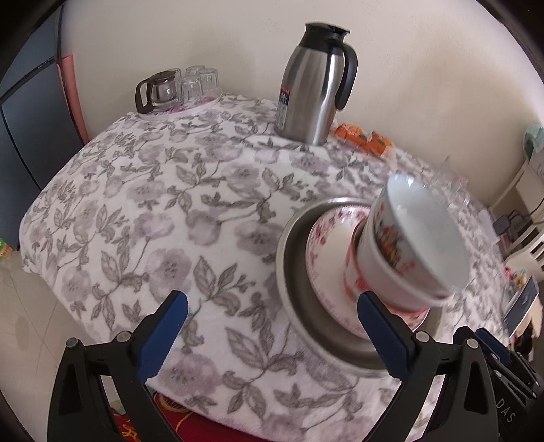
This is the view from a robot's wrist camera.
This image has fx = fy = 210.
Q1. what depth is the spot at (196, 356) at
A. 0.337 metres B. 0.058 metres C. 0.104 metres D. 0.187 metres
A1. D. 0.187 metres

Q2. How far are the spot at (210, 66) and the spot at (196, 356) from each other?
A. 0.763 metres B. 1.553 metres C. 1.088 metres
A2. A. 0.763 metres

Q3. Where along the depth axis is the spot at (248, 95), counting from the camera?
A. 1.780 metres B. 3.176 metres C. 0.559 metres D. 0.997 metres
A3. C. 0.559 metres

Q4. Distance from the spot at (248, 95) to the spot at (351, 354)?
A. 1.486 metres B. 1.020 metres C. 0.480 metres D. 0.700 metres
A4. D. 0.700 metres

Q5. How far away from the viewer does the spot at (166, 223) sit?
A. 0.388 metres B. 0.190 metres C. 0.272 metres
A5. C. 0.272 metres

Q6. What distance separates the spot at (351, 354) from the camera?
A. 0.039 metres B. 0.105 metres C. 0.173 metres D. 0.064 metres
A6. C. 0.173 metres

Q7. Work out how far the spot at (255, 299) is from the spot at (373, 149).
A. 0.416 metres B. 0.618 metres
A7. A. 0.416 metres

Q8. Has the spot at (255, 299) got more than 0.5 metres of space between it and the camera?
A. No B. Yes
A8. A. No

